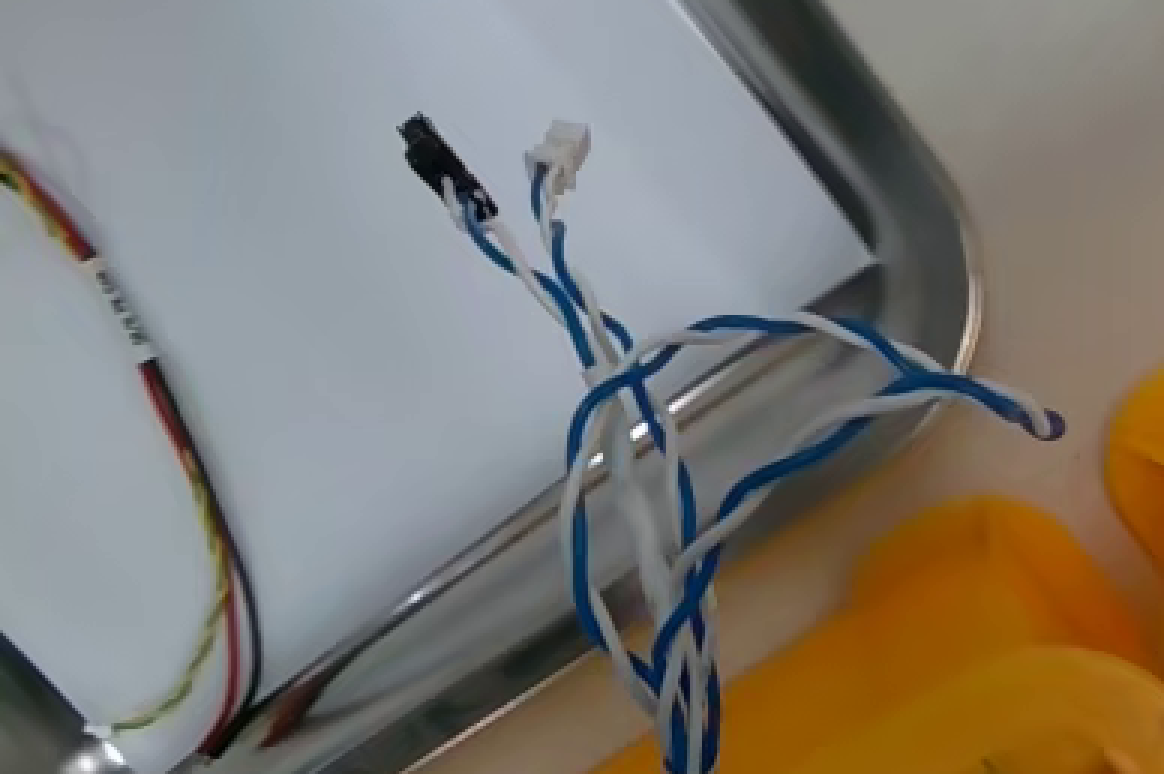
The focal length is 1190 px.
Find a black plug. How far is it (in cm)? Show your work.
Position in the image: (427, 151)
Opposite edges: (405, 125), (482, 220)
Span in pixels = √((482 − 405)² + (220 − 125)²) = 122 px
Real span ≈ 2.3 cm
Distance from the camera = focal length × real span / span in pixels = 1190 × 2.3 / 122 = 22.4 cm
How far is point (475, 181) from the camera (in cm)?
23.0
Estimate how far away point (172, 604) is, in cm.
26.3
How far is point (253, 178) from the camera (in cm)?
23.3
